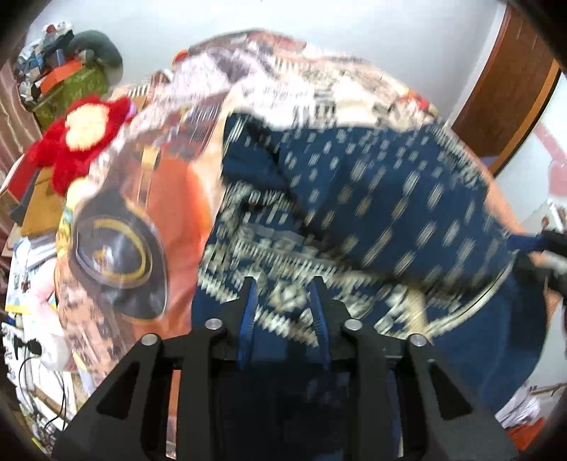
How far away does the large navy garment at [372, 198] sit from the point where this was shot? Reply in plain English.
The estimated depth of the large navy garment at [372, 198] from the camera is 178 mm.
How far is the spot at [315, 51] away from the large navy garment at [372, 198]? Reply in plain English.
Taking depth into account, the spot at [315, 51] and the large navy garment at [372, 198] are 672 mm apart.
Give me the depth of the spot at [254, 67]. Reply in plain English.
The depth of the spot at [254, 67] is 451 mm.
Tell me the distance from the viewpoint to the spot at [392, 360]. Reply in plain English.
The distance between the lens and the spot at [392, 360] is 63 mm.
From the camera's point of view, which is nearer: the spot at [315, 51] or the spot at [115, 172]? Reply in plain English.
Of the spot at [315, 51] and the spot at [115, 172], the one in front from the camera's view is the spot at [115, 172].
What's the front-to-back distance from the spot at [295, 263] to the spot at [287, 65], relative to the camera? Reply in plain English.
The difference in camera distance, the spot at [287, 65] minus the spot at [295, 263], is 280 mm.
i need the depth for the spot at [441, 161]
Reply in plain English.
The distance between the lens and the spot at [441, 161] is 258 mm.
